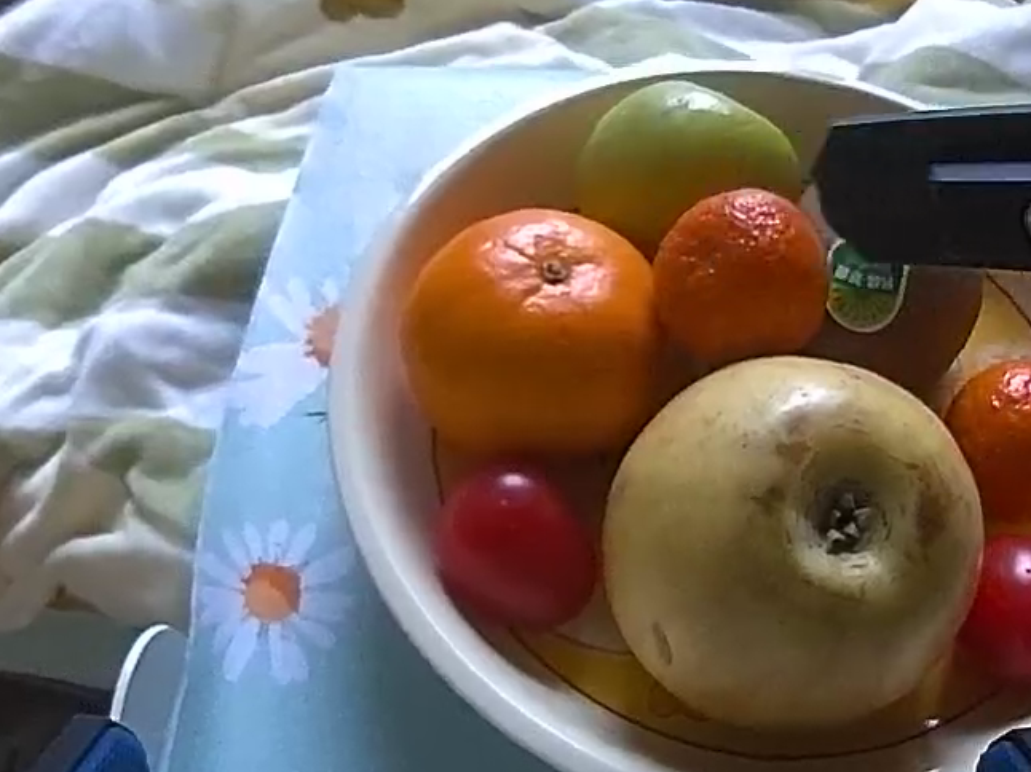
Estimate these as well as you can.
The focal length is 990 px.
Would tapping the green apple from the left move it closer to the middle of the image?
No.
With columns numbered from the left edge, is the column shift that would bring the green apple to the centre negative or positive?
Negative.
